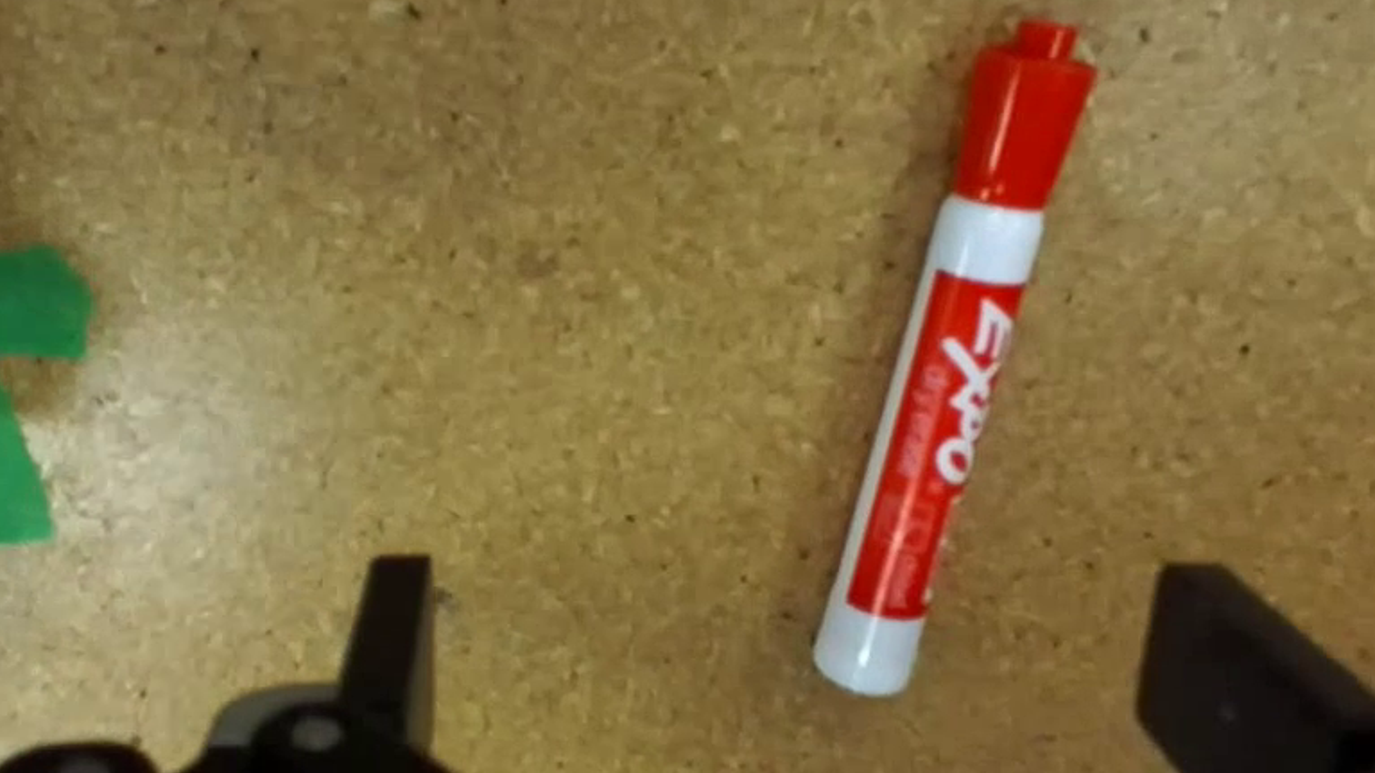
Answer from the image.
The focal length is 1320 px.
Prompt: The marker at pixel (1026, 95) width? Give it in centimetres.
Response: 1.6 centimetres.

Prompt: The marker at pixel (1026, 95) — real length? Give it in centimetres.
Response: 12.1 centimetres.

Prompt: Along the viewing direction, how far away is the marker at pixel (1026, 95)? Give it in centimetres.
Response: 20.4 centimetres.

